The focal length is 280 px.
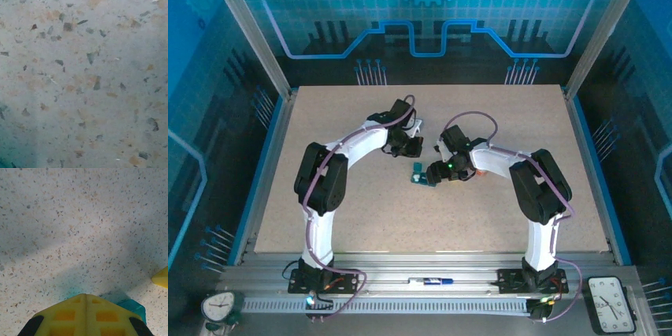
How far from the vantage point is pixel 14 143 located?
0.332 ft

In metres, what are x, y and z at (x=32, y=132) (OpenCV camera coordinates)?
(-0.019, 0.017, 0.100)

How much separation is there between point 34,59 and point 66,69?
0.039 ft

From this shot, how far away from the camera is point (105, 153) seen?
0.095m

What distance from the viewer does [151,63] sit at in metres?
0.092

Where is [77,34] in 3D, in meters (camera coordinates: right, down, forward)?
(-0.002, -0.016, 0.096)

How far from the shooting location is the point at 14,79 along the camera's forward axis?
100mm

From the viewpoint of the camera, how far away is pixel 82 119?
9.6cm

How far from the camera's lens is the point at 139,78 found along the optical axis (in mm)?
93

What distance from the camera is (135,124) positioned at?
0.093 meters

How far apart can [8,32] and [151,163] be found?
66 millimetres

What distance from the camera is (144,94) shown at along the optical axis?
0.093 meters

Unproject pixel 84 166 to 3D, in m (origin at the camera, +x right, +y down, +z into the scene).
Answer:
(0.000, 0.028, 0.097)

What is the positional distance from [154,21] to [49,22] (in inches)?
1.30

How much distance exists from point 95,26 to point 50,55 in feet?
0.058

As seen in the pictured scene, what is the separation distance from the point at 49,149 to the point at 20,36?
0.135ft

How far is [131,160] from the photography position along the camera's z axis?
0.094 m
